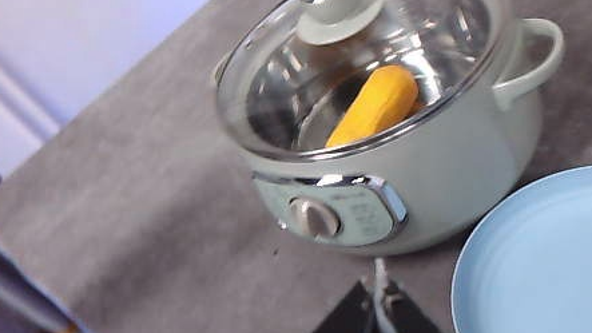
Query: in gripper-cam coordinates, is the lid at (426, 12) an up move or a down move?
[A] up
[B] down
Result: A
Query: Tell me how far the end effector's fingertips are from the corn.
[A] 37 cm
[B] 17 cm
Result: A
Query: With 20 cm more along my pointing direction, would I still be short of the lid at (426, 12)?
[A] Yes
[B] No
Result: A
